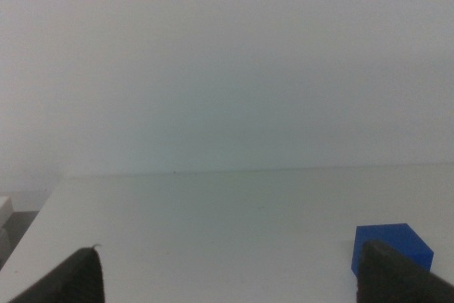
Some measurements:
Is the blue cube at (396, 234) on the left or right of the gripper as seen in the photo?
right
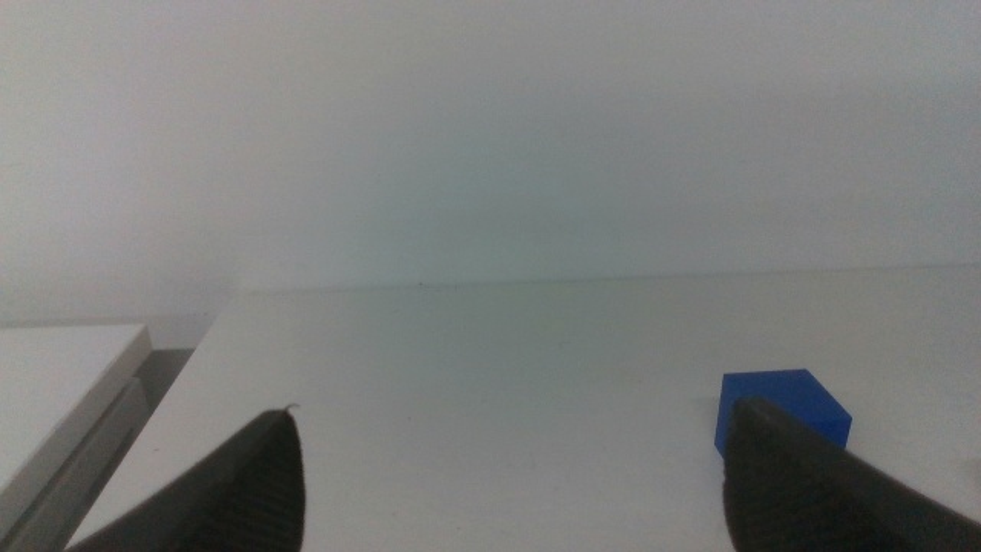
Is the blue cube at (788, 388) on the left or right of the gripper as seen in the photo?
right
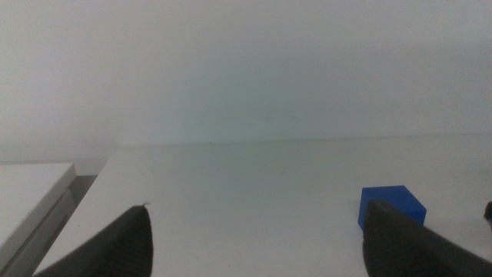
Is the blue cube at (397, 195) on the left or right of the gripper as seen in the photo?
right
